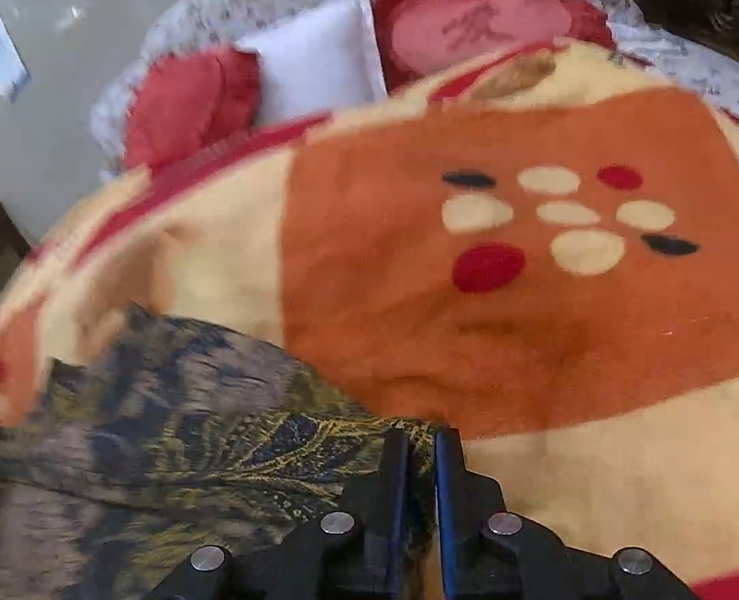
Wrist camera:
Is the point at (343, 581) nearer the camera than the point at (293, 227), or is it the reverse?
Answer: the point at (343, 581)
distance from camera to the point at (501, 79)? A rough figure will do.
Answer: 35 centimetres
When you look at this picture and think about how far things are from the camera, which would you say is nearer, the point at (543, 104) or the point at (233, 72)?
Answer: the point at (543, 104)
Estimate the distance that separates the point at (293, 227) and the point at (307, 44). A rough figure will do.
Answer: 59 centimetres
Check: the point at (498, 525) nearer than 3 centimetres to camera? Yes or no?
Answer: no
